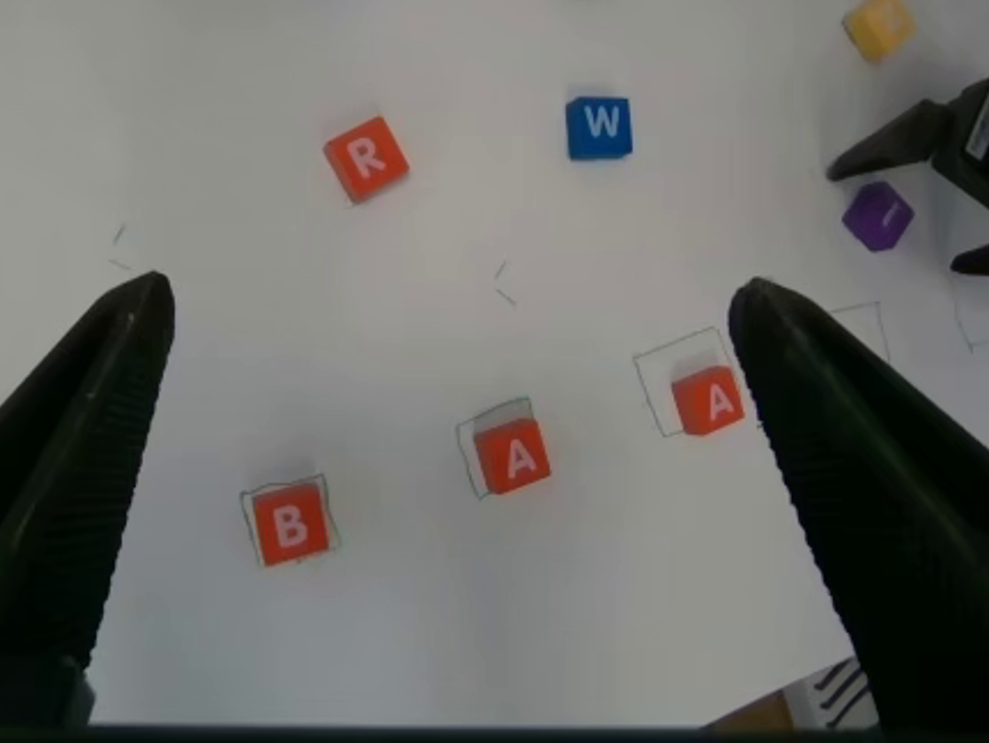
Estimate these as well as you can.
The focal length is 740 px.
Prompt: Planning a pinch grasp: is the yellow block narrower than the 0.019 meters finger gap? (Y/N)
Response: N

